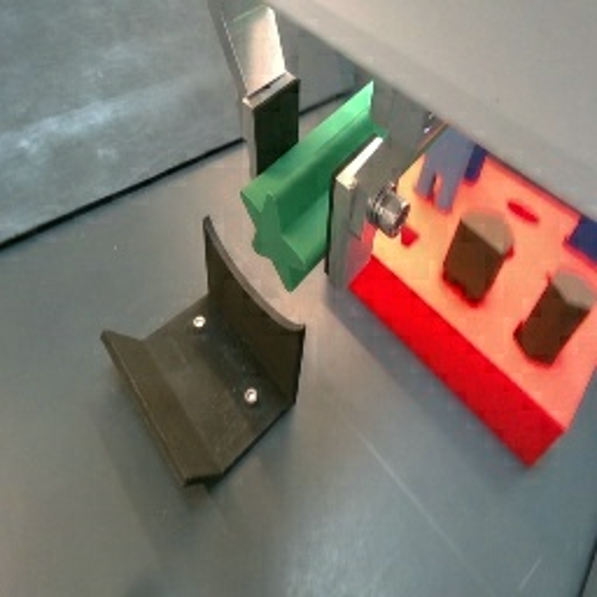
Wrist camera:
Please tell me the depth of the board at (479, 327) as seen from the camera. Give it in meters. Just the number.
0.30

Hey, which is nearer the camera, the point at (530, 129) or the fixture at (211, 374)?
point at (530, 129)

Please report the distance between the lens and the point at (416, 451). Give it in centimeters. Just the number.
29

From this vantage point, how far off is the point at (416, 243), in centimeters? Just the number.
36

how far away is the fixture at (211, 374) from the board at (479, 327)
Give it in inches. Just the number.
9

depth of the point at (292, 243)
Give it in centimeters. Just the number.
13

